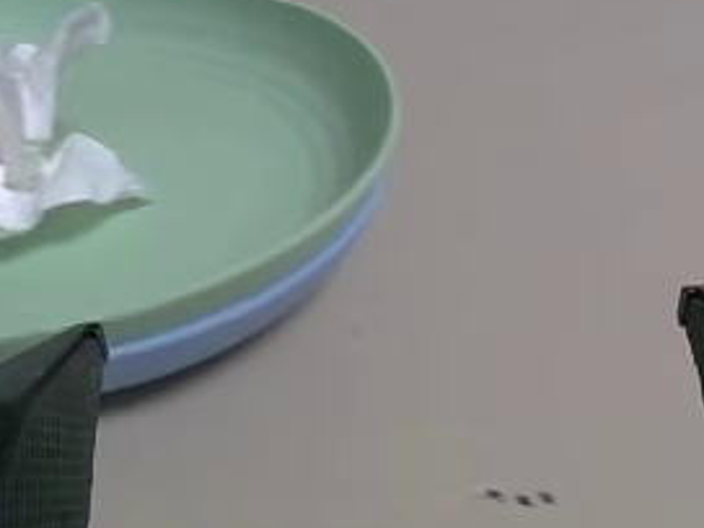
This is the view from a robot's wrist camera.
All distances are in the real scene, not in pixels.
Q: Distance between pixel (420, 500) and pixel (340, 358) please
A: Roughly 49 mm
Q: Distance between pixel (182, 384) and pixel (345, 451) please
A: Roughly 43 mm
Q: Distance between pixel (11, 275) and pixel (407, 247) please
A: Roughly 113 mm
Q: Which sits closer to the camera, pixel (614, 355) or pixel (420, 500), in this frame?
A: Pixel (420, 500)
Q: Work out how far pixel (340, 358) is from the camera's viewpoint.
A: Roughly 254 mm
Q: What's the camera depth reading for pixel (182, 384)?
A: Roughly 241 mm
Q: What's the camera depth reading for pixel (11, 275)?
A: Roughly 253 mm
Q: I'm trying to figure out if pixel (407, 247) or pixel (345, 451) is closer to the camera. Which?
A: Pixel (345, 451)
